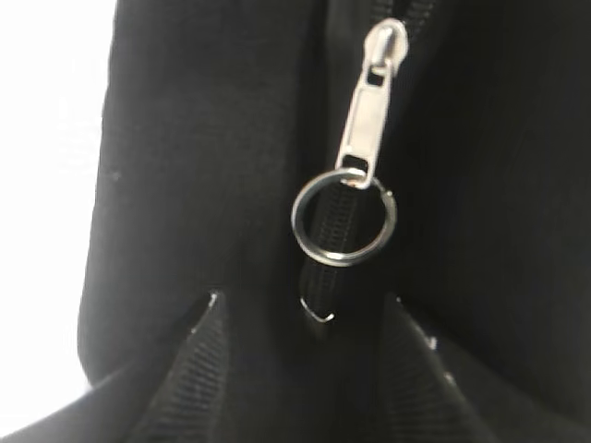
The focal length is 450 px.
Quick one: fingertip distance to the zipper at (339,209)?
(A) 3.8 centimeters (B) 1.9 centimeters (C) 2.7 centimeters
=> A
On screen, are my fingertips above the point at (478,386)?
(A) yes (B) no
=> A
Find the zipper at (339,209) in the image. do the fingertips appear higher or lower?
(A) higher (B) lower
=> B
